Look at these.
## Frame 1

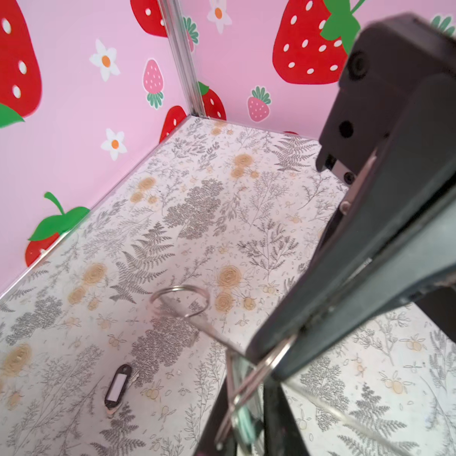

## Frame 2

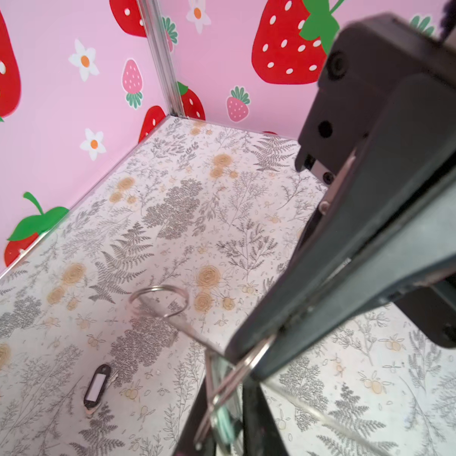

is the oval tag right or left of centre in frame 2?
Left.

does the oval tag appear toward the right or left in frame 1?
Left.

